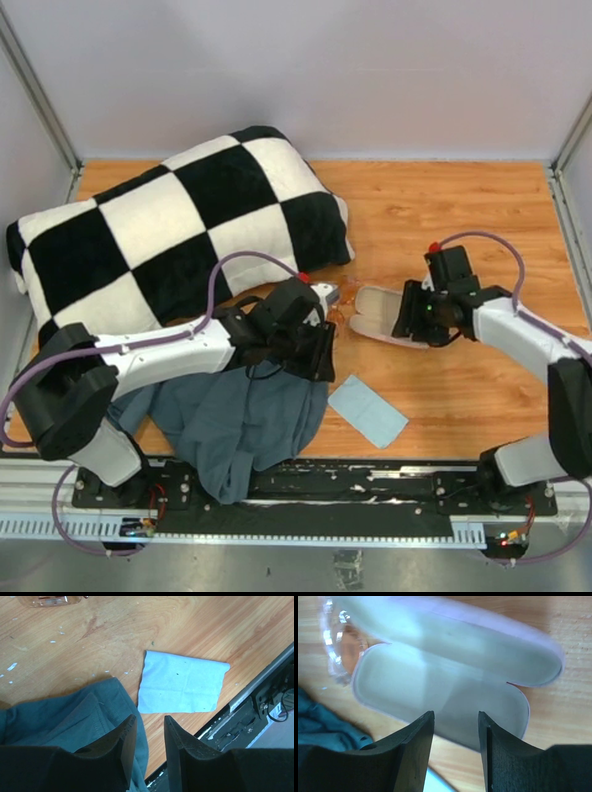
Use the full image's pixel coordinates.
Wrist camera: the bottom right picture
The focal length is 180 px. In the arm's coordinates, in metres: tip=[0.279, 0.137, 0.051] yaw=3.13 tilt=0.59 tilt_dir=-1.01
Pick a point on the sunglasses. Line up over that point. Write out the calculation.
Sunglasses: pixel (336, 649)
Going straight down, the gripper lands at: (461, 708)
Error right in the picture ≈ -0.157 m
Error up in the picture ≈ 0.045 m
Picture right, in the arm's axes = (cos(yaw), sin(yaw)) = (cos(3.13), sin(3.13)) = (-1.000, 0.012)
Picture up, in the arm's axes = (-sin(yaw), cos(yaw)) = (-0.012, -1.000)
Move = error right * picture right + error up * picture up = -0.157 * (-1.000, 0.012) + 0.045 * (-0.012, -1.000) = (0.156, -0.047) m
New position = tip + move = (0.279, 0.137) + (0.156, -0.047) = (0.435, 0.090) m
Length of the move = sqrt(0.156^2 + (-0.047)^2) = 0.163 m
Lined up already (within 0.02 m)? 0.163 >= 0.02, so no
